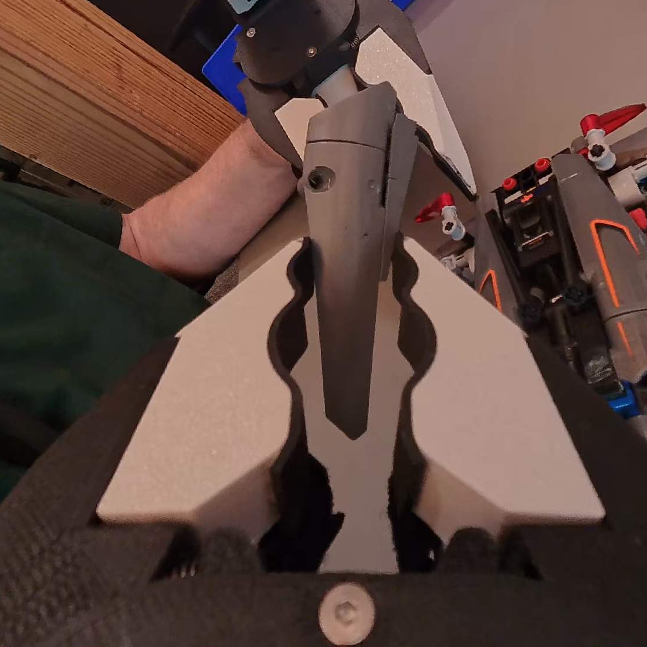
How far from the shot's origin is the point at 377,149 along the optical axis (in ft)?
0.450

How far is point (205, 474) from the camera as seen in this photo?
7.1cm

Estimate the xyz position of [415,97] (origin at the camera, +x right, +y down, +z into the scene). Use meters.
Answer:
(0.046, -0.113, 0.223)

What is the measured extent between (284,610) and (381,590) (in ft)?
0.034

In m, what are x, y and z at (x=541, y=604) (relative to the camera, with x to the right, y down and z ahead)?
(0.023, 0.030, 0.052)

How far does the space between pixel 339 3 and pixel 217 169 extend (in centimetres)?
20.6

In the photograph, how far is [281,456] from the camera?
0.238 feet

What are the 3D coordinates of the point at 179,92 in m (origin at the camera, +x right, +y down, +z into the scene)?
(-0.218, -0.357, 0.710)

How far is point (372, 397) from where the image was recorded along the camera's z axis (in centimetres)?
28.5

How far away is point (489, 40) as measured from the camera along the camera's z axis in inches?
11.99

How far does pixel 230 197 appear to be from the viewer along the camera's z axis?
1.387 feet

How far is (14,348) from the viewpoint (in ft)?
1.136

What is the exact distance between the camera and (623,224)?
155 millimetres

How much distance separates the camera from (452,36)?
13.17 inches
